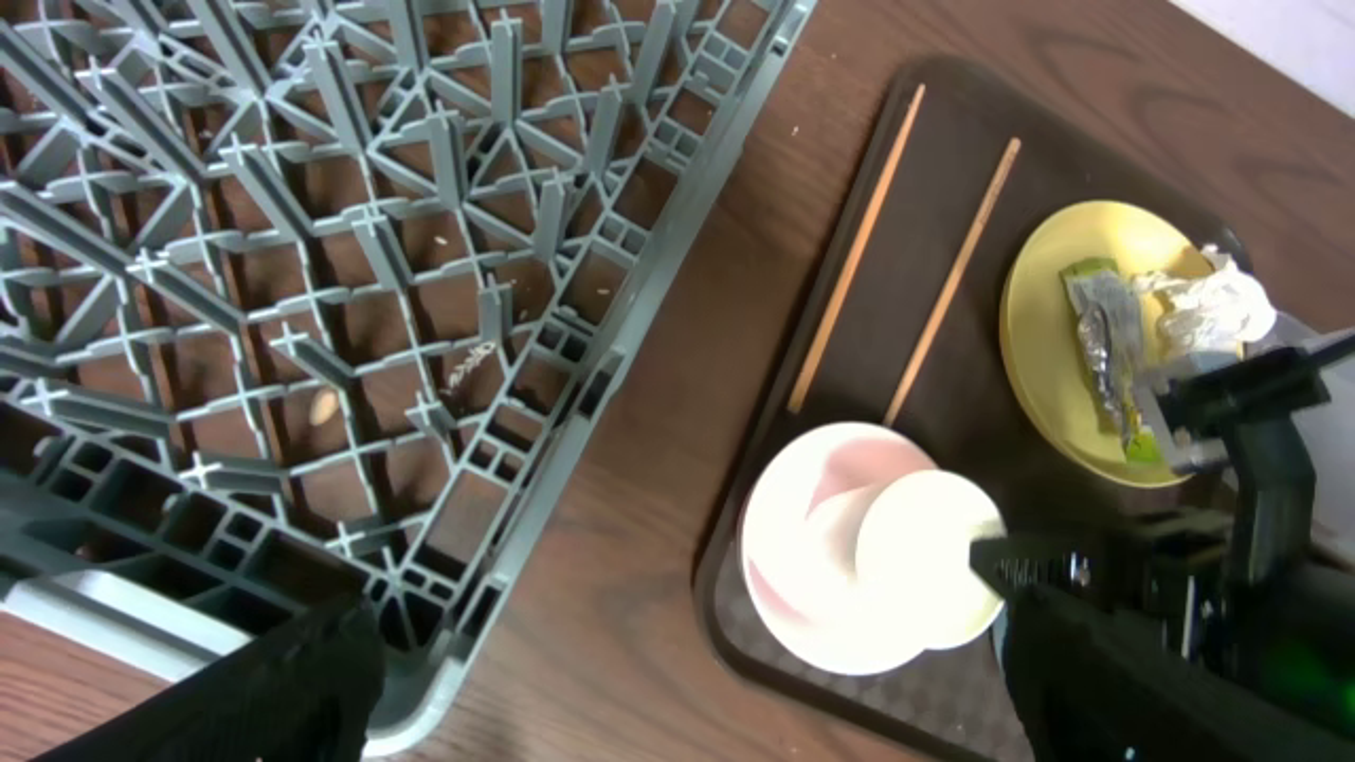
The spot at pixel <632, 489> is 0.0 in above the table.
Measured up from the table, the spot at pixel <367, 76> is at 0.6 in.
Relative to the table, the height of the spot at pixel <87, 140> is 1.0 in.
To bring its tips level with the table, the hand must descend 10.4 in.
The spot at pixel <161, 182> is 0.9 in above the table.
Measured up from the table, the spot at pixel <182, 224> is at 0.6 in.
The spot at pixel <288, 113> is 0.7 in above the table.
